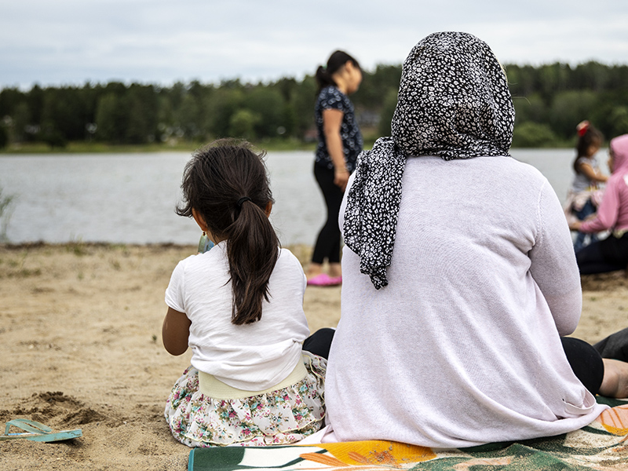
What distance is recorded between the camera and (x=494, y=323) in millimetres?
1969

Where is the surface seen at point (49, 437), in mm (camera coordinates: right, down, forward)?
(-939, 719, 2421)

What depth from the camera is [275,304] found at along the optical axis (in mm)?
2271

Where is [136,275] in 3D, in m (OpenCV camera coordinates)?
(-1.77, 0.40, 6.73)

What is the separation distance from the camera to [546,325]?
2036 mm

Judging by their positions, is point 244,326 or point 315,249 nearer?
point 244,326

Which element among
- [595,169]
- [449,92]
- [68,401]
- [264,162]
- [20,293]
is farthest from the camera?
[595,169]

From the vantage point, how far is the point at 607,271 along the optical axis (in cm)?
601

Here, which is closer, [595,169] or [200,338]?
[200,338]

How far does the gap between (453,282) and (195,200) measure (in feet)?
2.99

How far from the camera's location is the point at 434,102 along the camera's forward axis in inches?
77.6

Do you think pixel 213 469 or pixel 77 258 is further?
pixel 77 258

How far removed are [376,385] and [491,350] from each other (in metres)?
0.39

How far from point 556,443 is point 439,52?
134 centimetres

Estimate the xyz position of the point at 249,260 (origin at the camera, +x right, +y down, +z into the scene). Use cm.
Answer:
(-21, 8, 217)

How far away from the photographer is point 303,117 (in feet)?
204

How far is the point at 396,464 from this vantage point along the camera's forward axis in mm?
2051

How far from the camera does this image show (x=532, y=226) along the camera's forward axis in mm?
1927

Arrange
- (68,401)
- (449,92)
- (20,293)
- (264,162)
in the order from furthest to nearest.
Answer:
(20,293), (68,401), (264,162), (449,92)

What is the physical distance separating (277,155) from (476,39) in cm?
6381

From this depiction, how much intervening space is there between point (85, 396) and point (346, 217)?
1726 mm

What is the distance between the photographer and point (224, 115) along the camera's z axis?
64237mm

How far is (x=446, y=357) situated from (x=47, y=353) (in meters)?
2.76
